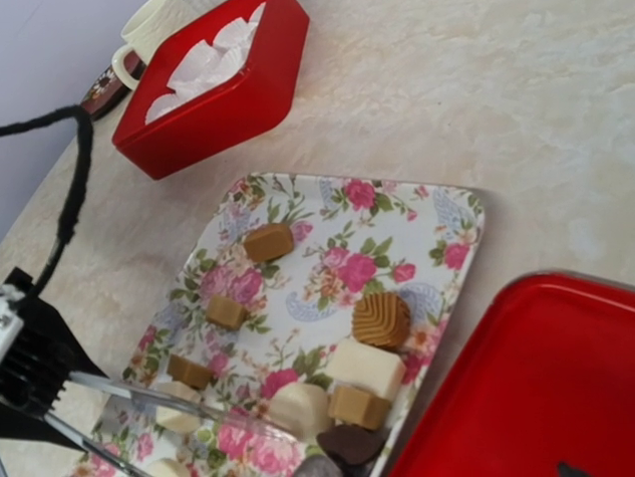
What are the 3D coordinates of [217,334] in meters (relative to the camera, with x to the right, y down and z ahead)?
(-0.066, 0.063, 0.331)

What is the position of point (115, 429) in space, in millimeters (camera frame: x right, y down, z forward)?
(-143, 135, 335)

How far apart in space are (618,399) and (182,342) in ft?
0.89

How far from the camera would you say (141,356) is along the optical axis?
34.9 centimetres

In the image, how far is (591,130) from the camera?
25.7 centimetres

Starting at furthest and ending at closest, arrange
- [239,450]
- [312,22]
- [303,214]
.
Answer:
[312,22]
[303,214]
[239,450]

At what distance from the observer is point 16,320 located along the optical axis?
0.689ft

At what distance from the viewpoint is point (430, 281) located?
262 mm

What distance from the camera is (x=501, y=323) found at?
0.743 feet

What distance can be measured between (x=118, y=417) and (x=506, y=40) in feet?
1.25

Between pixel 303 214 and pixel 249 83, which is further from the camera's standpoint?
pixel 249 83

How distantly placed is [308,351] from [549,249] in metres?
0.14

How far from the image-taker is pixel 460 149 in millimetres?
305

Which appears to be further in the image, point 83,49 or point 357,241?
point 83,49

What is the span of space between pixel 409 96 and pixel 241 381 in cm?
22.6

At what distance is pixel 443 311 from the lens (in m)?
0.23

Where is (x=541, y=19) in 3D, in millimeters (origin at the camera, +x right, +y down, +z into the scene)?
(157, -153, 326)

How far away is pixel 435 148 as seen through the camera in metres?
0.32

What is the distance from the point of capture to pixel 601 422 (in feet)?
0.60

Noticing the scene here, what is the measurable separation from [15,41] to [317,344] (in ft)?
2.56

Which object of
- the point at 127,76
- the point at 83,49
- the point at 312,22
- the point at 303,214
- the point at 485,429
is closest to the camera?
the point at 485,429

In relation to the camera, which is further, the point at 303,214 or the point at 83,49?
the point at 83,49

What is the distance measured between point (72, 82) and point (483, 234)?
0.81m
